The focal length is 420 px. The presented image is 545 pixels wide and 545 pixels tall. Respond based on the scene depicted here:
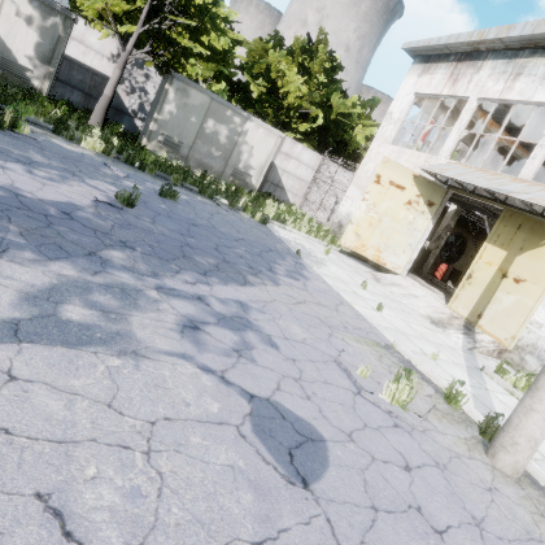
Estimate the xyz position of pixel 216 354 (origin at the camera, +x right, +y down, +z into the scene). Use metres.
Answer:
(-0.59, 0.91, 4.68)

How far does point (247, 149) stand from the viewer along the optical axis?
19.7 meters

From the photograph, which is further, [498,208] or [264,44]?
[264,44]

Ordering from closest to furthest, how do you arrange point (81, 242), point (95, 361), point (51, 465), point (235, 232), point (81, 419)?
1. point (51, 465)
2. point (81, 419)
3. point (95, 361)
4. point (81, 242)
5. point (235, 232)

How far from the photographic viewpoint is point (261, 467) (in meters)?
3.30

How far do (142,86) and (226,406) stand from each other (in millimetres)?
20502

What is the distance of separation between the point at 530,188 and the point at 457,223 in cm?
1346

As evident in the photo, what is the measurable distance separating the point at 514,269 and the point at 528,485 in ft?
29.3

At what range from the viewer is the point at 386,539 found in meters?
3.11

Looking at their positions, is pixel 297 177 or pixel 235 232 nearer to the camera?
pixel 235 232

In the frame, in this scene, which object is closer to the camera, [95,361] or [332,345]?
[95,361]

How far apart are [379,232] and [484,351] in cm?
657

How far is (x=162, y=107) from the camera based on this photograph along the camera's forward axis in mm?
17928

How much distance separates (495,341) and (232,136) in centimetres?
1397

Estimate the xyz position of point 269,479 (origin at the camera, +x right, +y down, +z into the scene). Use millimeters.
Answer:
(-8, 1589, 3213)

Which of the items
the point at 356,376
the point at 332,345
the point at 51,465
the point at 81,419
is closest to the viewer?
the point at 51,465

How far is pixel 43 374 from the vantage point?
3.31 metres

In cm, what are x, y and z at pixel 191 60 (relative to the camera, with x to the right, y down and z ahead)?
(-317, -859, 1739)

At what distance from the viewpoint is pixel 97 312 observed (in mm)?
4475

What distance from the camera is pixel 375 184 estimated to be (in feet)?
52.6

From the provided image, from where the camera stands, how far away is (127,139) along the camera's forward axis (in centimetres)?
1689

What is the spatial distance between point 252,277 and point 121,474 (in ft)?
18.2

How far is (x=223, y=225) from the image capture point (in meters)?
11.6
